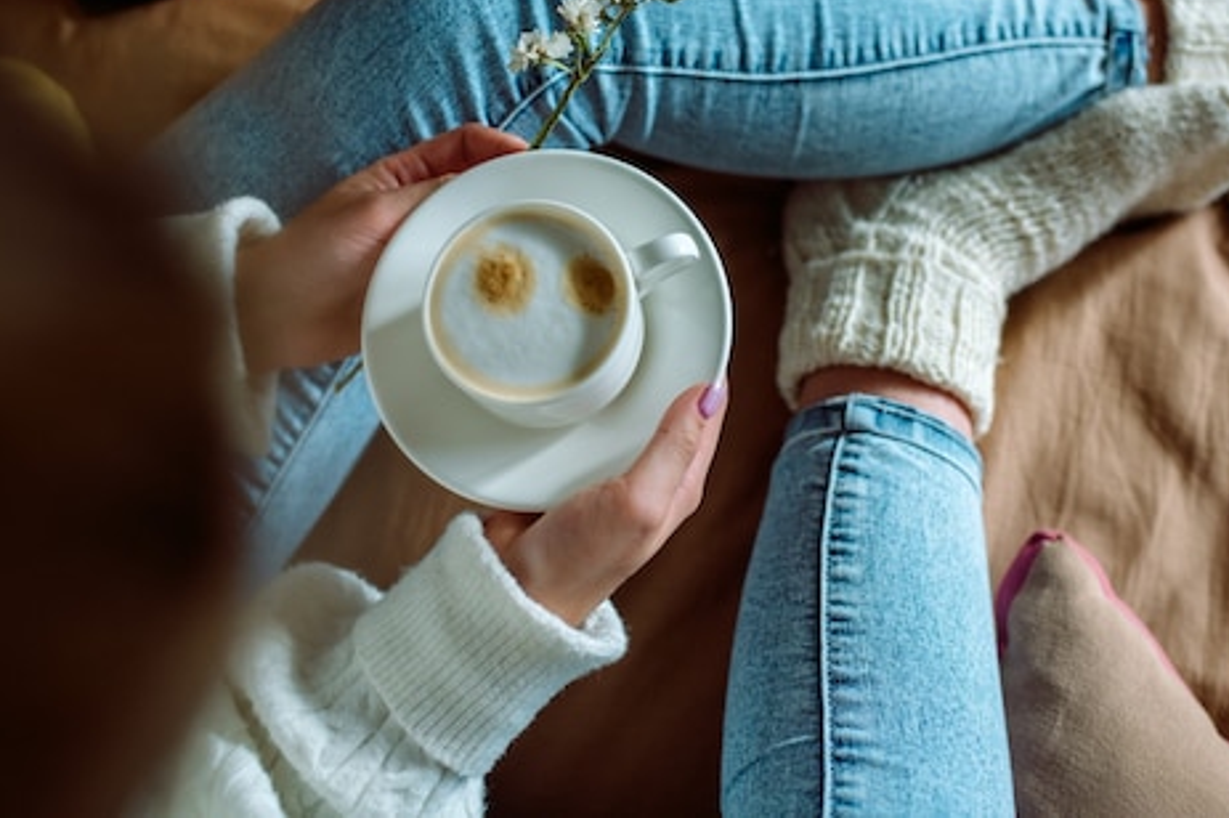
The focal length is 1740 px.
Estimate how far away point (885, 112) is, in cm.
81.6
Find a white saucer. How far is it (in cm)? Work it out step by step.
Position in the image: (500, 442)
Opposite edges: (402, 447), (694, 216)
Span in the image = √((694 - 402)² + (447 - 216)²) = 372 px
Physical span ≈ 14.2 cm
Depth = focal length · physical span / span in the image = 1740 · 14.2 / 372 = 66.4 cm
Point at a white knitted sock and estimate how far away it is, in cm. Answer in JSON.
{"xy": [996, 232], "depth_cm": 84.0}
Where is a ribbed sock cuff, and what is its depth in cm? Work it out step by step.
Position in the image: (895, 320)
Opposite edges: (787, 306), (999, 333)
Span in the image = √((999 - 787)² + (333 - 306)²) = 214 px
Physical span ≈ 10.0 cm
Depth = focal length · physical span / span in the image = 1740 · 10.0 / 214 = 81.3 cm
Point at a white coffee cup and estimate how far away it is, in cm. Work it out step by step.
Position in the image: (542, 309)
Opposite edges: (431, 349), (696, 256)
Span in the image = √((696 - 431)² + (349 - 256)²) = 281 px
Physical span ≈ 10.3 cm
Depth = focal length · physical span / span in the image = 1740 · 10.3 / 281 = 63.8 cm
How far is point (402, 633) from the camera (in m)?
0.661
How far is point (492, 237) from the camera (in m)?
0.642
